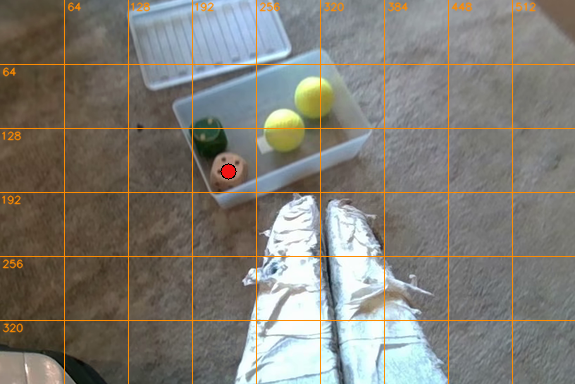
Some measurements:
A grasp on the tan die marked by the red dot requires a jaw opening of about 2 in.
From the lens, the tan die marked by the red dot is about 27 in away.
